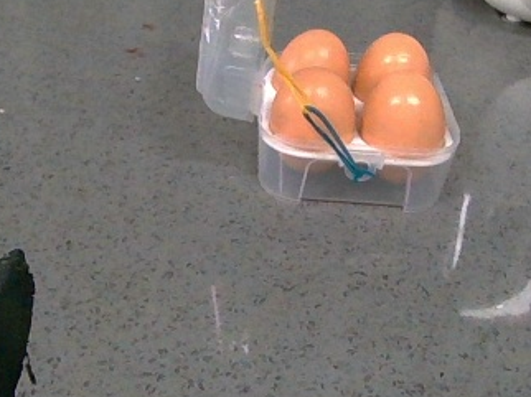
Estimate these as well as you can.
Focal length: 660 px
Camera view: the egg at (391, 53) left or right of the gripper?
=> I'm going with right.
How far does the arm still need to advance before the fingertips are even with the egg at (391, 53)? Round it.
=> The egg at (391, 53) is 24 cm ahead.
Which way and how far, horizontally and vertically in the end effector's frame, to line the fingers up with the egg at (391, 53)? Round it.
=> It's 7 cm to the right and 7 cm down in the gripper's frame.
